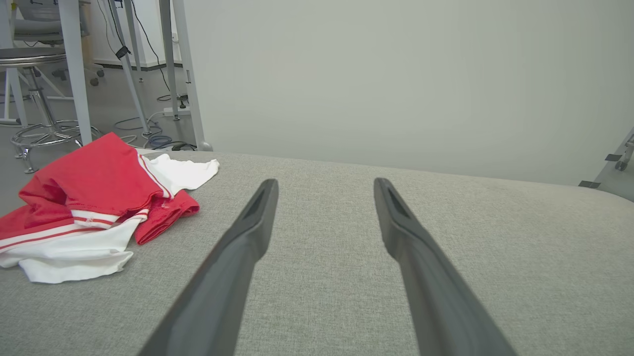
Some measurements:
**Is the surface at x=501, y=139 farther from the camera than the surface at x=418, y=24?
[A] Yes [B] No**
[A]

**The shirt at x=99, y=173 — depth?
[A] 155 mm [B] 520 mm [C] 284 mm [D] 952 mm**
[C]

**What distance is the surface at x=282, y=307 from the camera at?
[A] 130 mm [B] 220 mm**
[B]

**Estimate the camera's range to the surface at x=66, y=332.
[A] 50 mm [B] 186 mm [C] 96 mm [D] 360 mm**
[B]

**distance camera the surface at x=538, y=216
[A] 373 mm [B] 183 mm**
[A]

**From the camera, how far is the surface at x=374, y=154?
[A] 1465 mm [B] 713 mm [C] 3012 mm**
[B]

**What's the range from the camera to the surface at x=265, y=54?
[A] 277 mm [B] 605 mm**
[B]

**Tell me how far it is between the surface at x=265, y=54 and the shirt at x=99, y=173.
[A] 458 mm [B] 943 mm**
[A]

